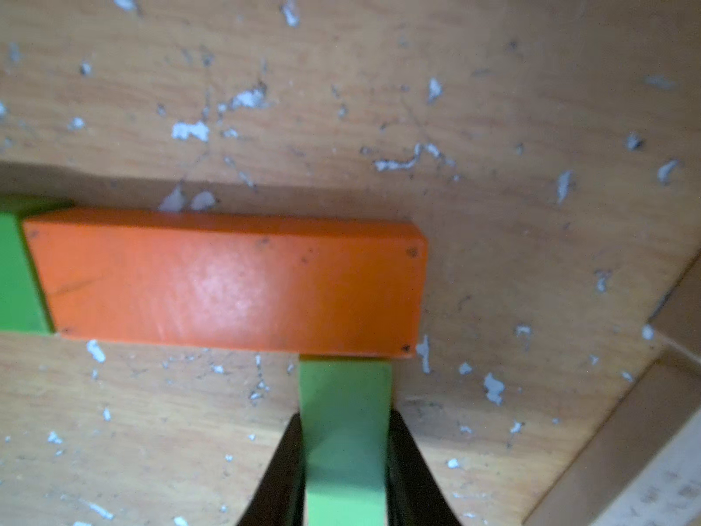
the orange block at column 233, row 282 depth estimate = 7 cm
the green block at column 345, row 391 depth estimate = 8 cm
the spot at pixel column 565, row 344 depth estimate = 9 cm
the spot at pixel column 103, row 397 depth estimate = 9 cm
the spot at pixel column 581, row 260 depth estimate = 8 cm
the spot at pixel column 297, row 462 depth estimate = 8 cm
